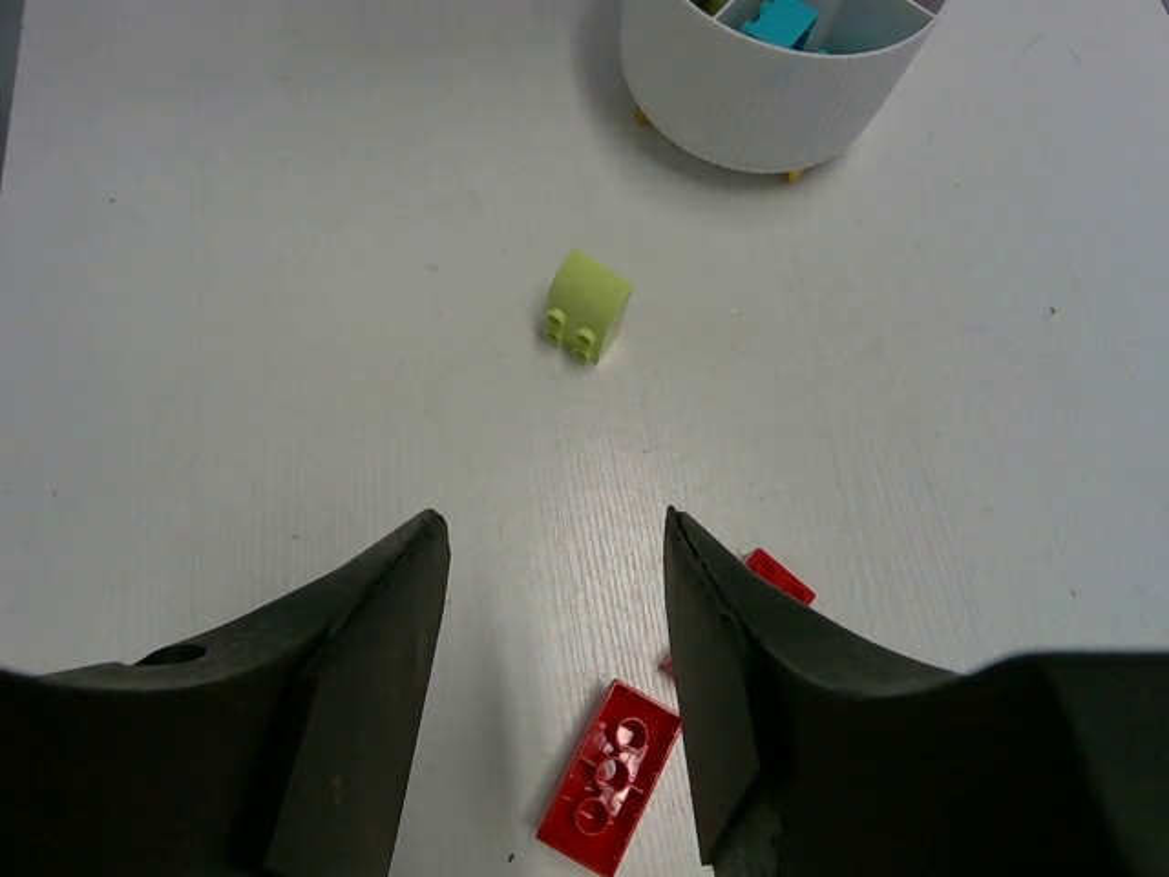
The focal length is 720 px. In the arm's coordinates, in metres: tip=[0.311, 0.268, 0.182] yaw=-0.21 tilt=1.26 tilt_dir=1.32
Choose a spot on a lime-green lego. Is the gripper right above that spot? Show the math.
Lime-green lego: pixel (590, 293)
Spot straight below the gripper: (519, 628)
Gap right in the image ≈ 0.024 m
Gap up in the image ≈ 0.137 m
Image right, in the arm's axes = (cos(yaw), sin(yaw)) = (cos(-0.21), sin(-0.21)) = (0.978, -0.208)
Image up, in the arm's axes = (-sin(yaw), cos(yaw)) = (0.208, 0.978)
Move = gap right * image right + gap up * image up = 0.024 * (0.978, -0.208) + 0.137 * (0.208, 0.978) = (0.052, 0.129) m
Target = tip + move = (0.311, 0.268) + (0.052, 0.129) = (0.363, 0.397) m
Distance to move = sqrt(0.052^2 + 0.129^2) = 0.139 m
Lined up (within 0.02 m)? 0.139 >= 0.02, so no
